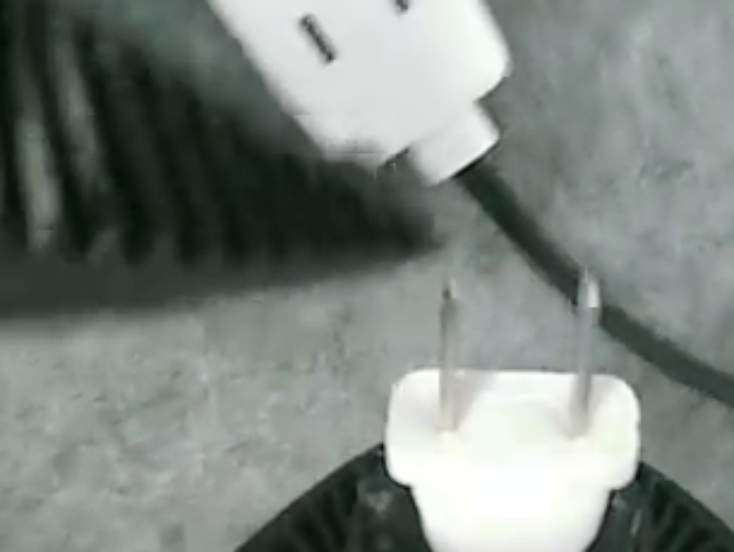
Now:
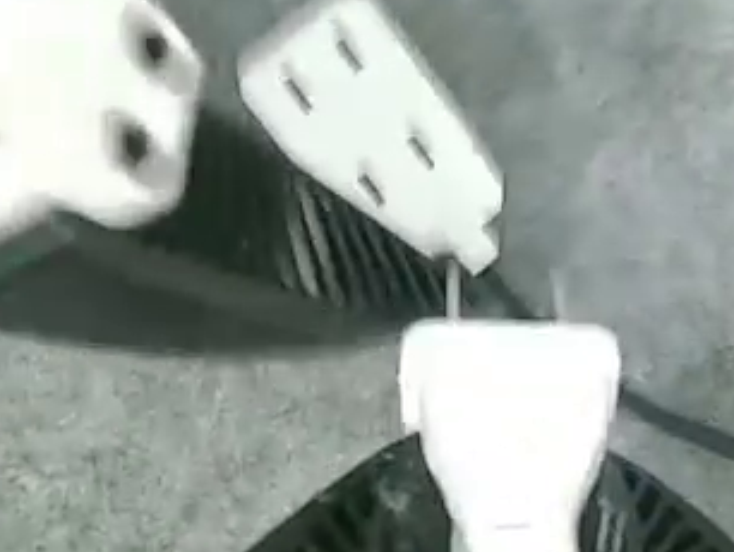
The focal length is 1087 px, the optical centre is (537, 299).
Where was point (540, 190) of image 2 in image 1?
[561, 61]
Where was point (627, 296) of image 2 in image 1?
[668, 215]
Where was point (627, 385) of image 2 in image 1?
[659, 329]
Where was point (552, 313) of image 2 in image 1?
[566, 229]
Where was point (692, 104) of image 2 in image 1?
out of view
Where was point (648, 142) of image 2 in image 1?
[716, 2]
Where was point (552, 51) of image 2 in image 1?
out of view
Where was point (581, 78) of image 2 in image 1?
out of view
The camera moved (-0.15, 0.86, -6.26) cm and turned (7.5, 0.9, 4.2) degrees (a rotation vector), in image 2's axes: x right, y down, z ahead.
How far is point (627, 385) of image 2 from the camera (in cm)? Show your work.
Same point in image 1: (659, 329)
Lens distortion: small
With the camera's turn undone = (659, 329) rotated by (-7.5, -0.9, -4.2) degrees = (650, 464)
Shift in y = 464 - 385 = 79 px
Pixels from centre = 464 - 299 = 165 px
Depth = (focal length × move down - pixels from centre × move ahead) / shift = (1087 × 0.86 - 165 × (-6.26)) / 79 = (934.82 - (-1032.9)) / 79 = 1967.72 / 79 = 24.9 cm
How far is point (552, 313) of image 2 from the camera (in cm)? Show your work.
Same point in image 1: (566, 229)
Lens distortion: small
With the camera's turn undone = (566, 229) rotated by (-7.5, -0.9, -4.2) degrees = (549, 370)
Shift in y = 370 - 313 = 57 px
Pixels from centre = 370 - 299 = 71 px
Depth = (focal length × move down - pixels from centre × move ahead) / shift = (1087 × 0.86 - 71 × (-6.26)) / 57 = (934.82 - (-444.46)) / 57 = 1379.28 / 57 = 24.2 cm
